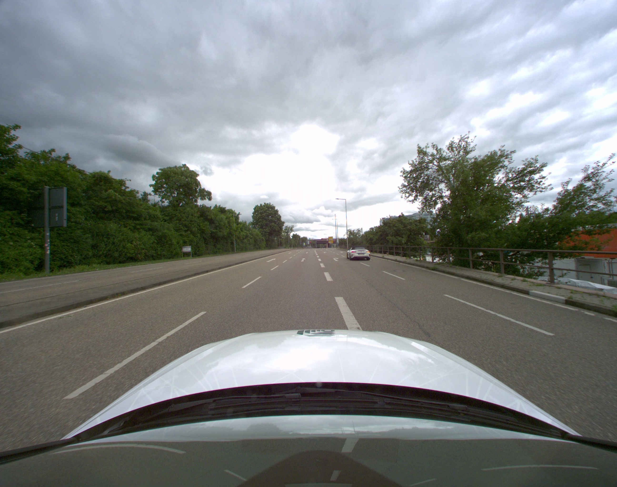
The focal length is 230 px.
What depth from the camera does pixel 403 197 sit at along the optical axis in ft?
54.1

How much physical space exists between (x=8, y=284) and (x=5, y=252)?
11.1 feet

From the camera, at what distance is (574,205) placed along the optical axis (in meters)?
9.99

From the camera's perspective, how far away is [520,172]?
13959mm

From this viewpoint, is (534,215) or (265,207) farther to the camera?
(265,207)

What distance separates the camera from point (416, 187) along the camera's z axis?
1510 centimetres

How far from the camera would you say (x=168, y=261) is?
24271 millimetres

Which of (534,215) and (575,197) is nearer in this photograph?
(575,197)

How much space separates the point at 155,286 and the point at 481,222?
14.4 metres

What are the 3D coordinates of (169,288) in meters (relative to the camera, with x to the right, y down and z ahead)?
(-5.38, 1.70, 8.65)

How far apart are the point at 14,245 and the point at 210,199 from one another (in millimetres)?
23574

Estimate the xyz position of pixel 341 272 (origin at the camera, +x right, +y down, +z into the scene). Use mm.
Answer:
(1532, 1630, 12407)

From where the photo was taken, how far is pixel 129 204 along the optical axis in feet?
70.3

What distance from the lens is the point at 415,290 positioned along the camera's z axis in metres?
7.43

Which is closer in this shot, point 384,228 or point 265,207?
point 384,228

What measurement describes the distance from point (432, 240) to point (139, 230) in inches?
1071

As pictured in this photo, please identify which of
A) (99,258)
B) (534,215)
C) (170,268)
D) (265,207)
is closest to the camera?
(534,215)

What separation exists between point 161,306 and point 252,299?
226cm

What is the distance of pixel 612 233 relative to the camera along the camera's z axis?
1809cm

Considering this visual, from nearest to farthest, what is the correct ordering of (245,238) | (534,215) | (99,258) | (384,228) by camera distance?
(534,215) < (99,258) < (384,228) < (245,238)

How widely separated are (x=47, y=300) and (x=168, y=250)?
21.4m

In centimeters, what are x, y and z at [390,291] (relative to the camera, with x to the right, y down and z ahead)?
(248, 155, 735)

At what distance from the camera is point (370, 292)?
7.29 m
